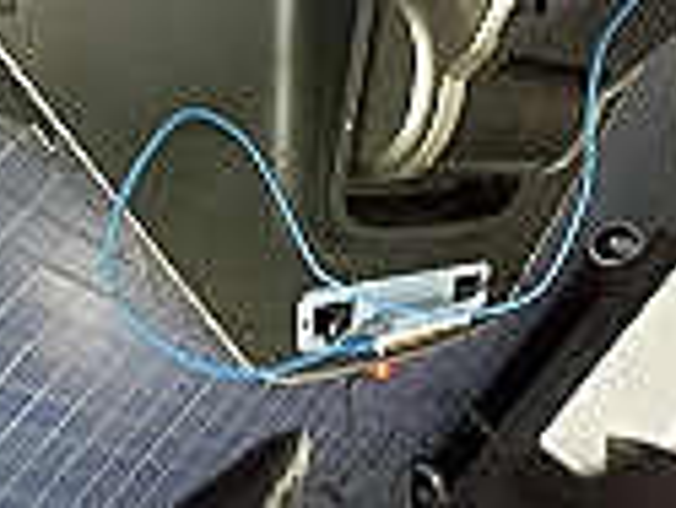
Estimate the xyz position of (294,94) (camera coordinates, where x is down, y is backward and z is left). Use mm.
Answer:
(-102, -315, 27)

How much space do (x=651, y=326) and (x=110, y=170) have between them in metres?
1.115

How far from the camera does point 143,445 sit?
2.407 feet

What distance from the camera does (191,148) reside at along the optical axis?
293 mm

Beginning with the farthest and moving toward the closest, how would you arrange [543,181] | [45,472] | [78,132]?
1. [45,472]
2. [543,181]
3. [78,132]

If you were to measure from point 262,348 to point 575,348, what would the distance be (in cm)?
94.2

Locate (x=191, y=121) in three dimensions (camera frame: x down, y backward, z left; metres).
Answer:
(-0.077, -0.290, 0.085)

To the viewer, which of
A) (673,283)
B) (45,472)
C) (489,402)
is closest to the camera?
(45,472)

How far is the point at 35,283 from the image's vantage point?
22.30 inches

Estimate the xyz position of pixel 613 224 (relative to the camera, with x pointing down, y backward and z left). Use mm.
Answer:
(-78, -1226, -717)

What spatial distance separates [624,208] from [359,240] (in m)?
1.190

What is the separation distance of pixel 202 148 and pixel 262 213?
57 millimetres

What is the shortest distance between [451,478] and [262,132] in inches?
46.32

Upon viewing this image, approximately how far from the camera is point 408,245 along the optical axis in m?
0.405

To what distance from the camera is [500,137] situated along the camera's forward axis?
1.004 ft

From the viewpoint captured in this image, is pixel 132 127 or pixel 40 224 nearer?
pixel 132 127

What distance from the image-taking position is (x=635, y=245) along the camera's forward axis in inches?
46.32

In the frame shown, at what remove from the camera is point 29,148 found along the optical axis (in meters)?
0.514

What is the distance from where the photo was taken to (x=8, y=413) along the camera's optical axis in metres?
0.606

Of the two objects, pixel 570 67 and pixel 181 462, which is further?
pixel 181 462

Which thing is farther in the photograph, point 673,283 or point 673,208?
point 673,208

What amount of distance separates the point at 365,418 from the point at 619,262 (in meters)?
0.736

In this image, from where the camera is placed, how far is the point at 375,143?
0.302m
